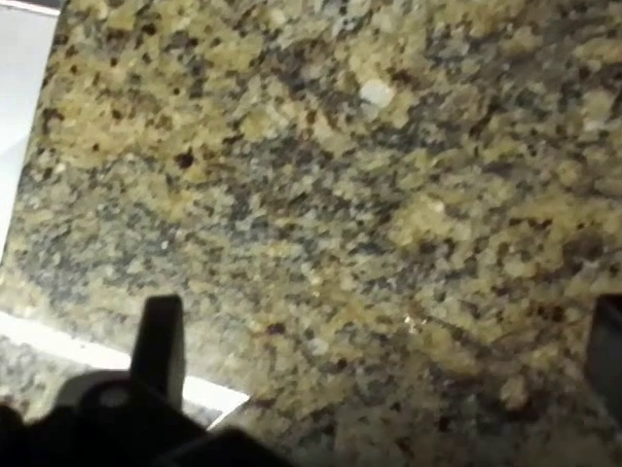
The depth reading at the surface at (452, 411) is 14.8 inches.
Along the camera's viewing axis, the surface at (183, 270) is 15.8 inches out.
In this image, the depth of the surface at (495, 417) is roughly 14.6 inches.
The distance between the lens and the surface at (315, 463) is 15.1 inches.
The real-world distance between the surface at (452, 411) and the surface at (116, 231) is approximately 7.9 inches.
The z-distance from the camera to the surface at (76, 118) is 16.2 inches.
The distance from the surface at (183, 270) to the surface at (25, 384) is 4.6 inches.
